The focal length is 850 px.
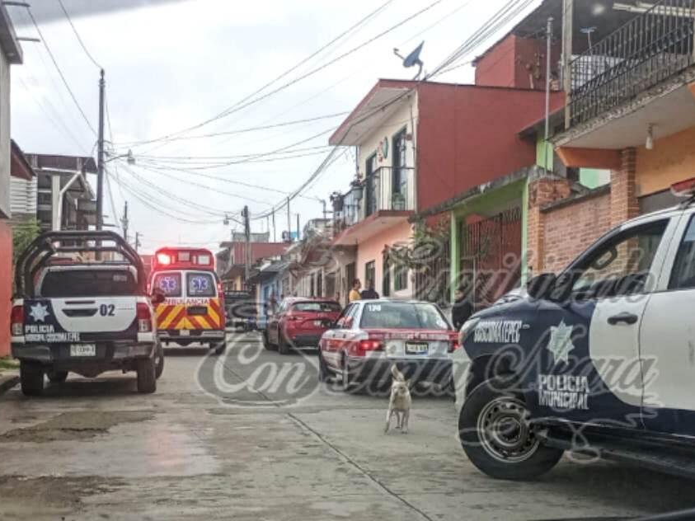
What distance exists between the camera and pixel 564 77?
42.1 feet

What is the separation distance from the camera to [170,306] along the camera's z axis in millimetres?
21223

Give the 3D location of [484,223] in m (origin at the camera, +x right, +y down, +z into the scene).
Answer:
(2.90, -0.78, 18.03)

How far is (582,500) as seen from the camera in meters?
5.90

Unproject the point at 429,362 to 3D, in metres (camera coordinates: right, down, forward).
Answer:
(1.14, 1.41, 11.80)

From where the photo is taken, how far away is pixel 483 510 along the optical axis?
5.59 meters

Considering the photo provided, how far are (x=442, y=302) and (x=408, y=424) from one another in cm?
1045

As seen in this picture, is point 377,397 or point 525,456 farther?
point 377,397

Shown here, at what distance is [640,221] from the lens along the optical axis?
576cm

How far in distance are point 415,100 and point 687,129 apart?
12.1m

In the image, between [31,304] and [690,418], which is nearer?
[690,418]

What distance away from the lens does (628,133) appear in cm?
1134

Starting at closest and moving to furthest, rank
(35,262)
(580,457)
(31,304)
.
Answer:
(580,457)
(31,304)
(35,262)

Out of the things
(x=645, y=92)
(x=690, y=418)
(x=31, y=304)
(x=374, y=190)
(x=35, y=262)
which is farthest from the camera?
(x=374, y=190)

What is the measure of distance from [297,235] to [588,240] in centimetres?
4566

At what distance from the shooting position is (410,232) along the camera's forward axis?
74.1ft

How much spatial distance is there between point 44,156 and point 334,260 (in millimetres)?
14046

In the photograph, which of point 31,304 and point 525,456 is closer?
point 525,456

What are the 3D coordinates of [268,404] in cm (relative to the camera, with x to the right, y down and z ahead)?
(-105, 192, 1134)

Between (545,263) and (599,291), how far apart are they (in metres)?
8.79

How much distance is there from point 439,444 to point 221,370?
9.43 m

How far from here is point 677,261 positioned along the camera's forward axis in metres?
5.23

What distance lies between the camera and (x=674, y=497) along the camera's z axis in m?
5.91
